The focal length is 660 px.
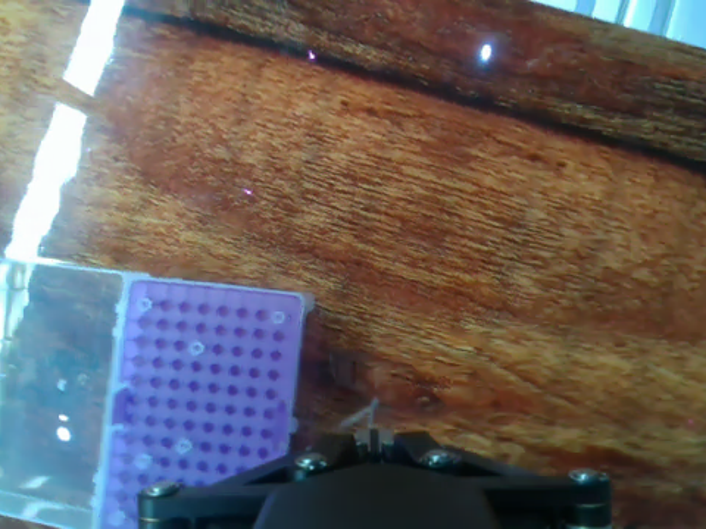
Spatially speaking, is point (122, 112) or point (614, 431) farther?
point (122, 112)

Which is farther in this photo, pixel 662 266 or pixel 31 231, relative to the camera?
pixel 31 231

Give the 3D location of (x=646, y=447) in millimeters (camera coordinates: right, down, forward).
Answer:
(150, 94, 336)

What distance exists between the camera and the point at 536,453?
0.340 meters

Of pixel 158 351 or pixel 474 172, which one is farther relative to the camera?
pixel 474 172

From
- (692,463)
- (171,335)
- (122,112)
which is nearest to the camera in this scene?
(171,335)

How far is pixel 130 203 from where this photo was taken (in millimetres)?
362

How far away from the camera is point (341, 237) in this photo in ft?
1.154

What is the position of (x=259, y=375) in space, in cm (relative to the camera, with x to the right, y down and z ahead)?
(-4.3, 5.1, 30.7)

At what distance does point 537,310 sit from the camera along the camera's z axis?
34.2 cm

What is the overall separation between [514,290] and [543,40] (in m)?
0.132

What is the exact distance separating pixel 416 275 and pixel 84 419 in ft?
0.625

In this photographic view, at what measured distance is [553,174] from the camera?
34.2 centimetres

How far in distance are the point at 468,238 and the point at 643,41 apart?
0.137 m

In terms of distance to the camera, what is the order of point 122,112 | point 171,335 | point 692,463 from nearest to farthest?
point 171,335, point 692,463, point 122,112

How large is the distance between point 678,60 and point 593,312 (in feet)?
0.453

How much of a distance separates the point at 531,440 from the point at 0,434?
0.279m

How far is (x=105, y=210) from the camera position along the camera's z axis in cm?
36.3

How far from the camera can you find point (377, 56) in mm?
352

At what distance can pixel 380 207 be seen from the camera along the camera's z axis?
350 millimetres

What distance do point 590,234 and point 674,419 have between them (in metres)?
0.104

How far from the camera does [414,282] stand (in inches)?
13.69

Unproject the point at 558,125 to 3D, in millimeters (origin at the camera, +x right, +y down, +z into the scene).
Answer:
(107, -73, 343)
